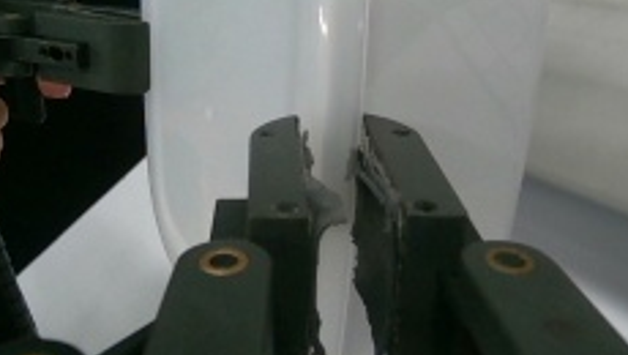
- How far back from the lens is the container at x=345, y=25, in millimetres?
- Approximately 110 mm.
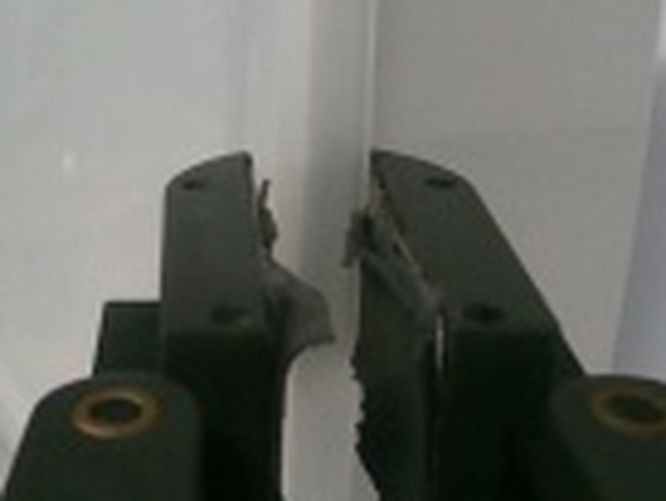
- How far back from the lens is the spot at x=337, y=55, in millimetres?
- Approximately 104 mm.
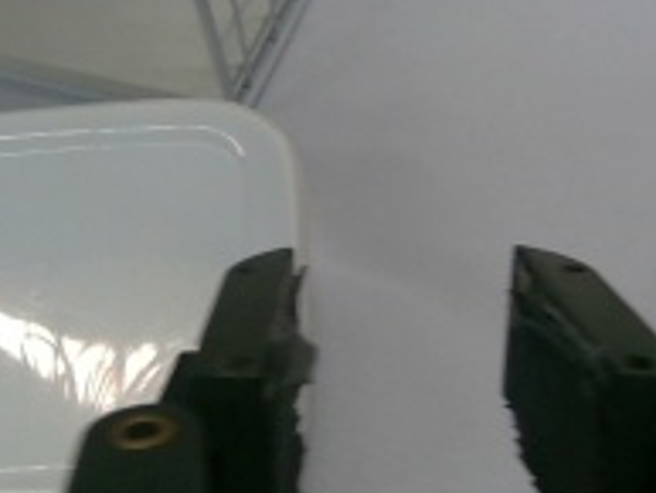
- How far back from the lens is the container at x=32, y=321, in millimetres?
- Approximately 178 mm.
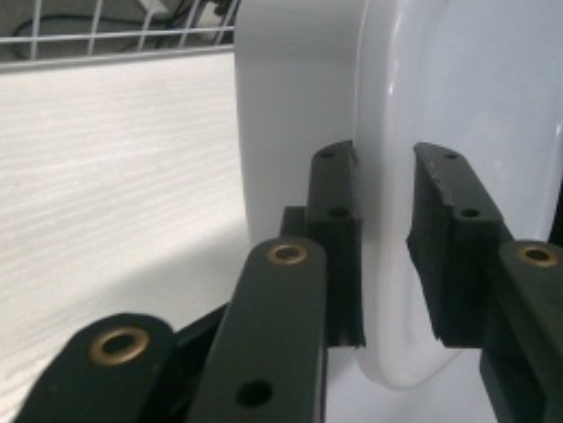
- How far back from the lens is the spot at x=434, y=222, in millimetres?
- Approximately 86 mm.
